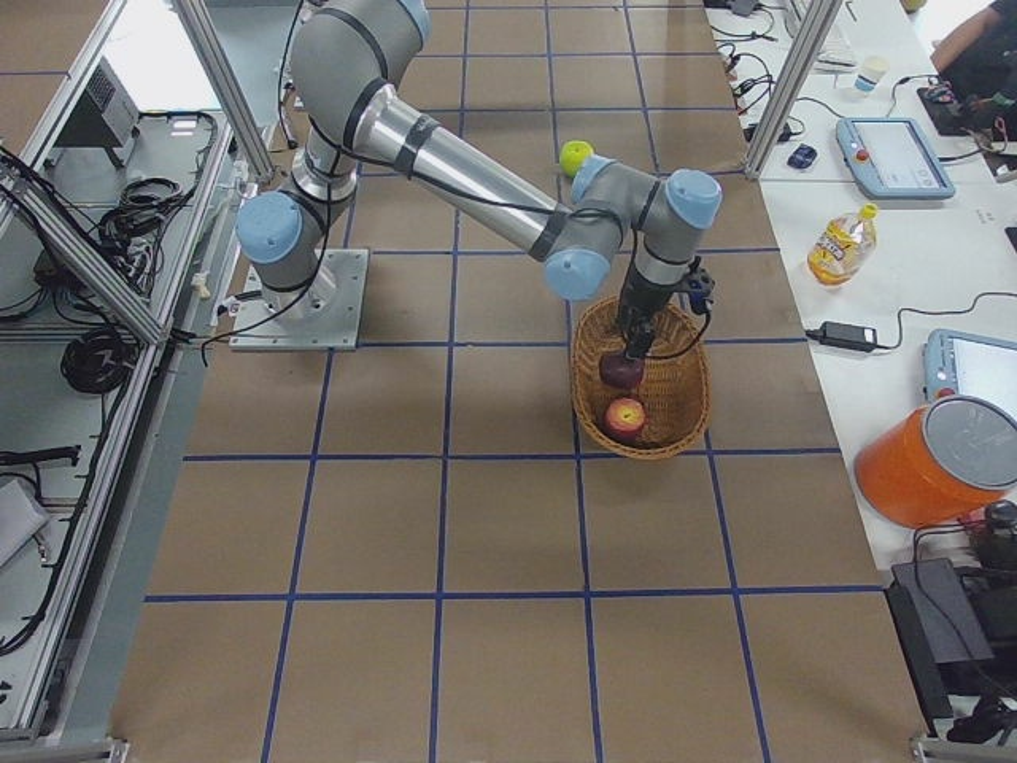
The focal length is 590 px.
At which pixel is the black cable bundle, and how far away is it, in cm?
(100, 360), 198.5 cm
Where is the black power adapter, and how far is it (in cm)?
(852, 337), 126.0 cm
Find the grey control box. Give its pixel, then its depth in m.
(105, 115), 2.200 m
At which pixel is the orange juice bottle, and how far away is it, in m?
(847, 240), 1.259 m
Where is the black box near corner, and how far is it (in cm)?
(955, 628), 90.3 cm
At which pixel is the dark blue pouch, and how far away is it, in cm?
(804, 156), 151.9 cm
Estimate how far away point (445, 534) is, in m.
0.99
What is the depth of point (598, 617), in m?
0.93
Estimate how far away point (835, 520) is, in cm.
99.6
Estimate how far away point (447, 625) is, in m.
0.92
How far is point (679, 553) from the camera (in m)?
0.97
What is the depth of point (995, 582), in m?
0.94
